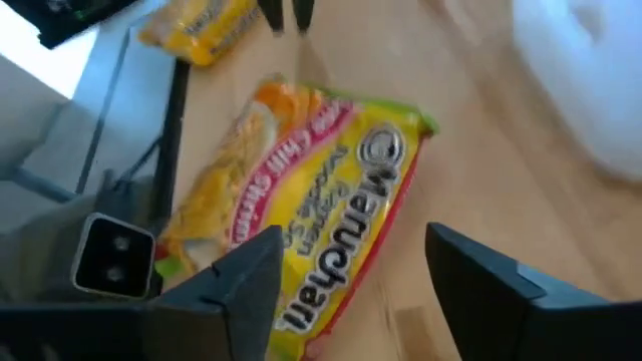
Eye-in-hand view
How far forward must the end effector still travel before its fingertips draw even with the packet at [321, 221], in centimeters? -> 3.5 centimeters more.
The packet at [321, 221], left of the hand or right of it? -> Pretty sure it's left.
